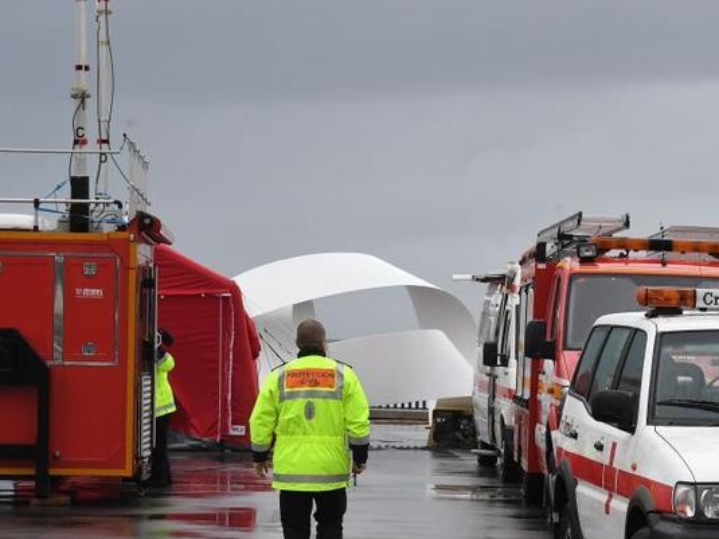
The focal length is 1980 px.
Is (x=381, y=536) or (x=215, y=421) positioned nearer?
(x=381, y=536)

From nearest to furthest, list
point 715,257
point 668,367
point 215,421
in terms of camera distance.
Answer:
point 668,367 → point 715,257 → point 215,421

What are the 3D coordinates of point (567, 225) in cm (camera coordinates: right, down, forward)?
(207, -44, 1966)

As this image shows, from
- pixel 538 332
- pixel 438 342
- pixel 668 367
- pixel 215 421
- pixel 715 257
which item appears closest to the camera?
pixel 668 367

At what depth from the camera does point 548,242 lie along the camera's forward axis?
20.9m

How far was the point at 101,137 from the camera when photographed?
2541cm

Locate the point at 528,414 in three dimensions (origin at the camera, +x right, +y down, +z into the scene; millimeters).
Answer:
(1744, 1495, 20387)

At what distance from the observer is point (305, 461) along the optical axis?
12.4 meters

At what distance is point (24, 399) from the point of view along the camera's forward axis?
19681 mm

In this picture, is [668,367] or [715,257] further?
[715,257]

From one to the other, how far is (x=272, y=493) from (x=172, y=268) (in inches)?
293

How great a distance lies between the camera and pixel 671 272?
18569 millimetres

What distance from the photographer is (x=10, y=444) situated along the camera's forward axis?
1966 centimetres

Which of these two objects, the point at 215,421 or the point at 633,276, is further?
the point at 215,421

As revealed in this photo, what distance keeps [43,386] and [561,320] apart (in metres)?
5.10

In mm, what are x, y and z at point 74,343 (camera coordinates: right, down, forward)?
(-2840, 737, 19804)

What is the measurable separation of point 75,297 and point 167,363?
364cm

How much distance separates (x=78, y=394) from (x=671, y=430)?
10492 millimetres

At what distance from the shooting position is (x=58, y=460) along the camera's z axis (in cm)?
1975

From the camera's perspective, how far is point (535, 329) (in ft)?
54.1

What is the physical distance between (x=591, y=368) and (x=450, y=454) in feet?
63.7

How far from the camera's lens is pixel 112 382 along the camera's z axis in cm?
1983

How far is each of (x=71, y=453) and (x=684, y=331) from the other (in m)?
10.00
